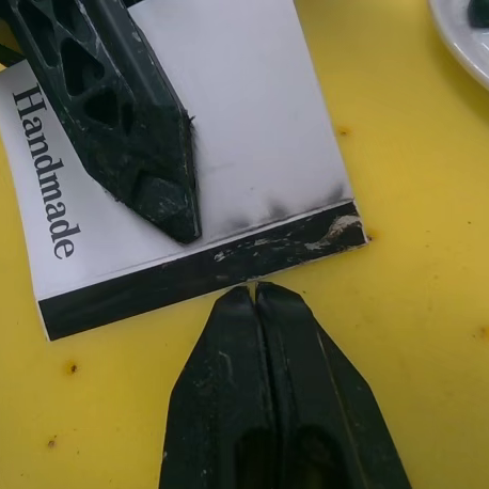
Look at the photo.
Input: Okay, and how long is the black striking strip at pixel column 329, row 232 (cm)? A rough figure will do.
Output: 8
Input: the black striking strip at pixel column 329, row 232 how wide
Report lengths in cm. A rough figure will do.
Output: 1
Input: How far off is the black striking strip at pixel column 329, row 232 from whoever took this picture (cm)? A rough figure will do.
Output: 10
